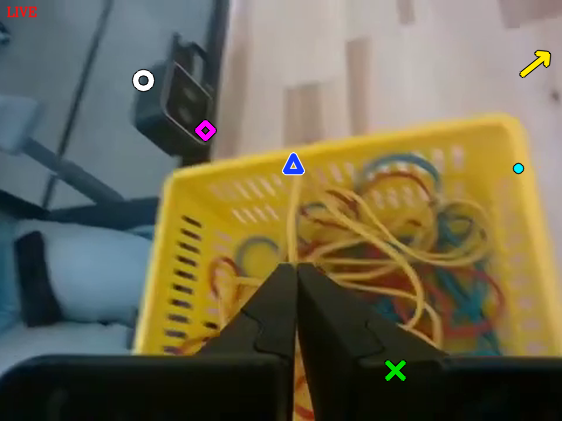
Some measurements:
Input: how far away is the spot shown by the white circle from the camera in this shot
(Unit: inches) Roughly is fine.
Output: 9
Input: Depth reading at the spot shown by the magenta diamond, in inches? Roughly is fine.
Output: 10
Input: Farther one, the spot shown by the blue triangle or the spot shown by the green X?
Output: spot shown by the blue triangle
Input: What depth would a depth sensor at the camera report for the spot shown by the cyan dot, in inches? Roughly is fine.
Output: 5
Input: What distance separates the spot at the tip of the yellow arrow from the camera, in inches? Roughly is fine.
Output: 8
